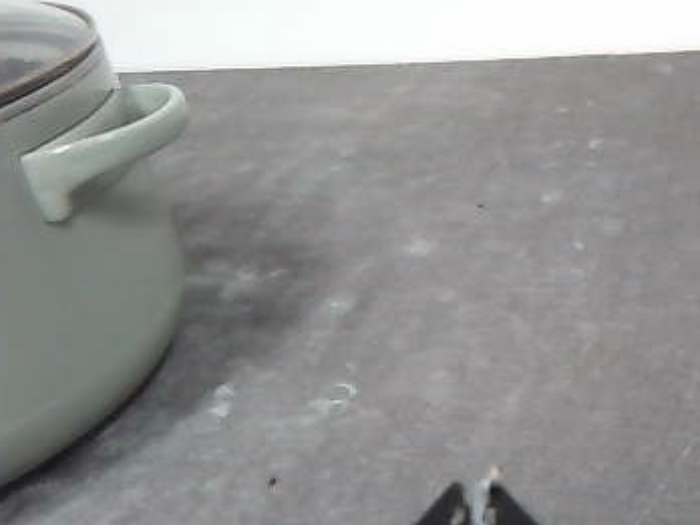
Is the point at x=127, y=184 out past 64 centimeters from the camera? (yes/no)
no
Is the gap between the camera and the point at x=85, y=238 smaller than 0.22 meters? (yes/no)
no
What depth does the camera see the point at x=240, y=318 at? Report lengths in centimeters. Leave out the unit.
44.7
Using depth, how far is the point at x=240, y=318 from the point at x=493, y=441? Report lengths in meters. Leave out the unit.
0.162
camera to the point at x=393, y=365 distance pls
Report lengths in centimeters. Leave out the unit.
38.8
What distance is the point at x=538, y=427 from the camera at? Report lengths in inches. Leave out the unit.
13.1
